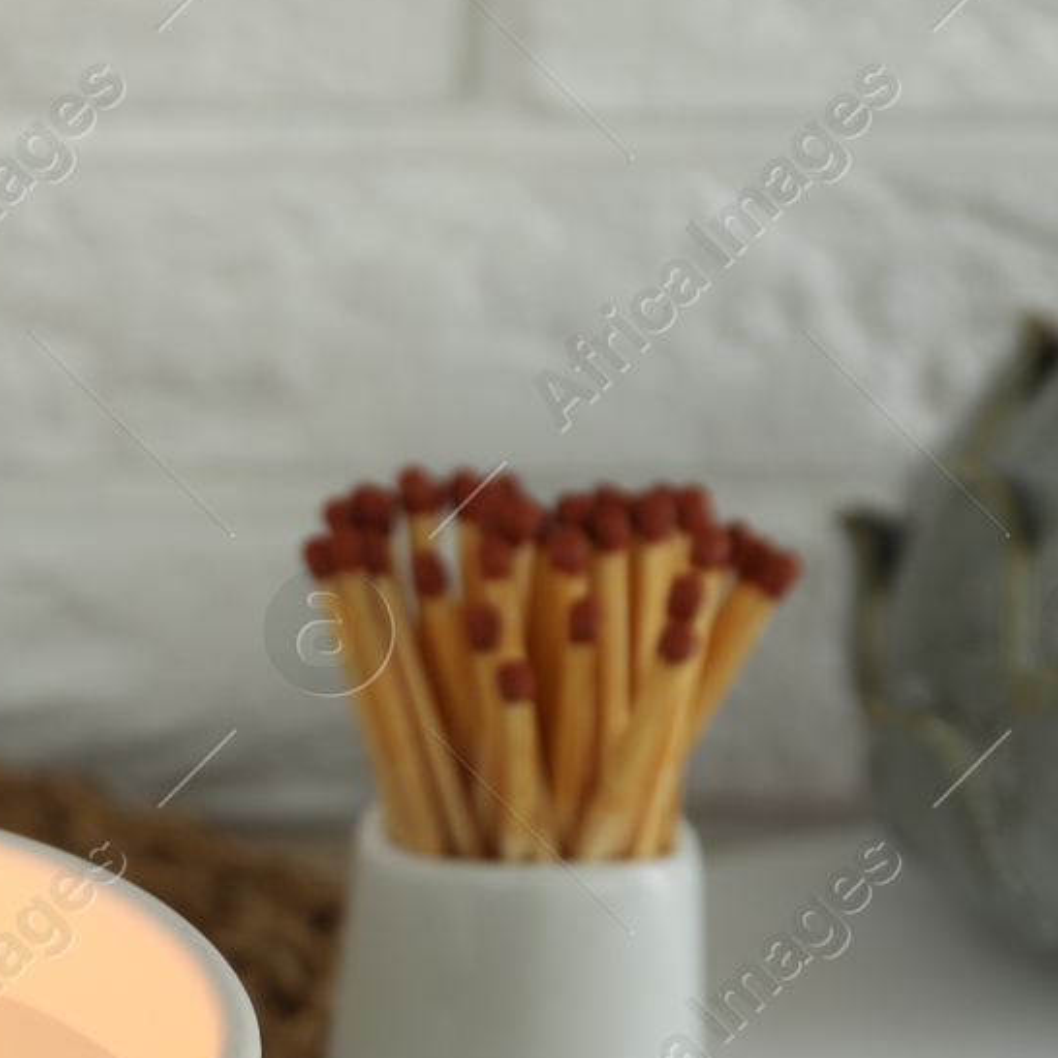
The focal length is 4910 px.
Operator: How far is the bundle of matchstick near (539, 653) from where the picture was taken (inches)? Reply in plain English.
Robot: The bundle of matchstick near (539, 653) sits 29.7 inches from the camera.
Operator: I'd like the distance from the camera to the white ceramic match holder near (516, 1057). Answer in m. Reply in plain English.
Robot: Seen from the camera, the white ceramic match holder near (516, 1057) lies at a depth of 0.757 metres.
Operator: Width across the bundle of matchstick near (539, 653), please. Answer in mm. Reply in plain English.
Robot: The width of the bundle of matchstick near (539, 653) is 62 millimetres.
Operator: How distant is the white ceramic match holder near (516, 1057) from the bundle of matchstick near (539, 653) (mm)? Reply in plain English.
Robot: The vector from the bundle of matchstick near (539, 653) to the white ceramic match holder near (516, 1057) has a length of 62 millimetres.
